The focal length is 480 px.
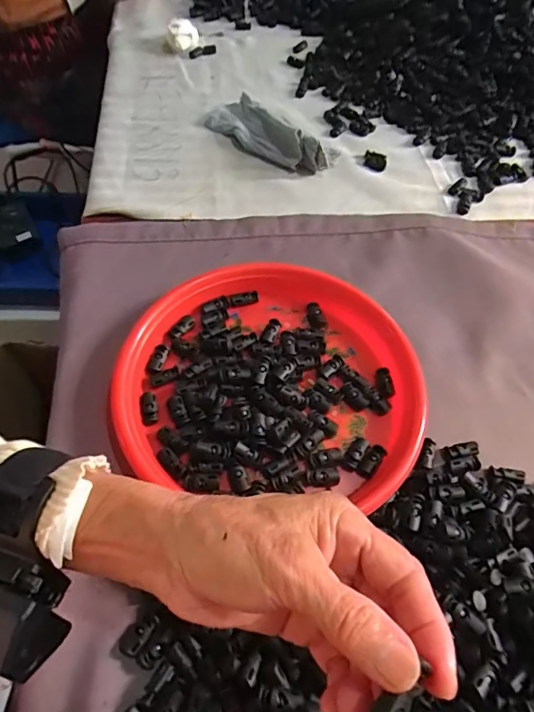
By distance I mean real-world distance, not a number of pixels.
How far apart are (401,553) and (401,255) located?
0.379 meters

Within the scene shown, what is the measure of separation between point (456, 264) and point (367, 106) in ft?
1.018

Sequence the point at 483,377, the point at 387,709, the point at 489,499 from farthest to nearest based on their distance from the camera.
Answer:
the point at 483,377, the point at 489,499, the point at 387,709

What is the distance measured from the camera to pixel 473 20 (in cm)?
68.9

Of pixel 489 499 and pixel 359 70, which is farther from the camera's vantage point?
pixel 359 70

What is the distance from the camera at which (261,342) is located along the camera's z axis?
0.445 m

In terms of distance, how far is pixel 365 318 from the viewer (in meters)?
0.454

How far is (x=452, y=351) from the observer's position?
45.8cm

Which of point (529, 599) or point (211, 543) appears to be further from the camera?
point (529, 599)

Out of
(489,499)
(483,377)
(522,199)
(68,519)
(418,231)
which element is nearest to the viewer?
(68,519)

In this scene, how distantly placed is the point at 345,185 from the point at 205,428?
1.187 feet

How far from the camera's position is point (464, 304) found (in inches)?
18.98

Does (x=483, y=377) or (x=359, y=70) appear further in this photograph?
(x=359, y=70)

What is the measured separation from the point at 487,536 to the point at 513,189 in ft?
1.469

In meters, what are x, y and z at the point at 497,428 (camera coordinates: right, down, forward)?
(0.201, 0.064, 0.418)

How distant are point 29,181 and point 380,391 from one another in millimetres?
866

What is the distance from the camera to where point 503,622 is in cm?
31.8

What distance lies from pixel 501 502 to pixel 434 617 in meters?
0.215

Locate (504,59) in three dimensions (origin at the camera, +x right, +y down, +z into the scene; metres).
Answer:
(0.334, -0.416, 0.672)

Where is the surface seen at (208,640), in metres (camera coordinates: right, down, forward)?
(-0.038, 0.184, 0.310)

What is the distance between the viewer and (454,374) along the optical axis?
1.462 ft

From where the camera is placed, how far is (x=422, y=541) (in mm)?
341

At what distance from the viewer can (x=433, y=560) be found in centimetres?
33.4
